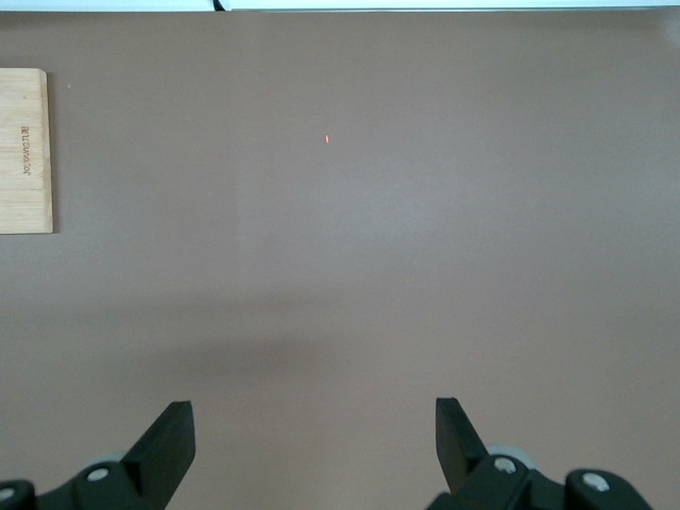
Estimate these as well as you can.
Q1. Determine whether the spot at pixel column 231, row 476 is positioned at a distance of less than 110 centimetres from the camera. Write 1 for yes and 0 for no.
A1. 1

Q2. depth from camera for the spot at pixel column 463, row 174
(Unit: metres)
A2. Around 0.634 metres.

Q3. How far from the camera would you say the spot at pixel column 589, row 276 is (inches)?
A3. Around 25.4 inches.

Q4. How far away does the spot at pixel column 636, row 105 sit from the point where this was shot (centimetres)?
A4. Around 63.9 centimetres.

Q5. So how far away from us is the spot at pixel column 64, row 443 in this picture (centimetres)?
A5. Around 62.6 centimetres.

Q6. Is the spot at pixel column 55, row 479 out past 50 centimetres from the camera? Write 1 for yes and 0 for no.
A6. 1

